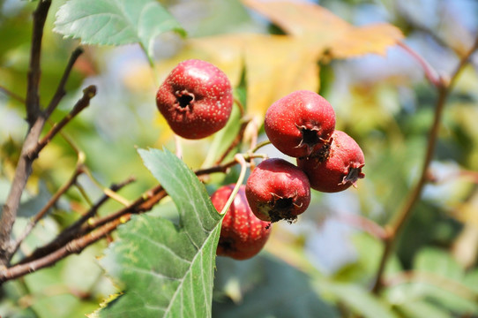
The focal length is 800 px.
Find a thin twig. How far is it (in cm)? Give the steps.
Location: (72, 228)
Edge pixels: (18, 263), (132, 177)
Size in pixels = sqrt((132 - 18)^2 + (263 - 177)^2) = 143 px
Real size: about 3.8 cm
Distance = focal length * real size / size in pixels = 800 * 3.8 / 143 = 21.3 cm
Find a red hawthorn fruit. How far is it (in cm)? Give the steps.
Location: (195, 99)
Edge pixels: (194, 138), (197, 59)
Size in pixels = sqrt((197 - 194)^2 + (138 - 59)^2) = 79 px
Real size: about 2.1 cm
Distance = focal length * real size / size in pixels = 800 * 2.1 / 79 = 21.3 cm
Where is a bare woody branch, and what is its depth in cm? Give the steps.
Location: (48, 206)
Edge pixels: (11, 254), (82, 162)
Size in pixels = sqrt((82 - 11)^2 + (254 - 162)^2) = 116 px
Real size: about 3.3 cm
Distance = focal length * real size / size in pixels = 800 * 3.3 / 116 = 22.8 cm
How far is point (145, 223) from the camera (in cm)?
18.0
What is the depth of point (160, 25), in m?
0.248
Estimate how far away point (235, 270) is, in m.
0.275
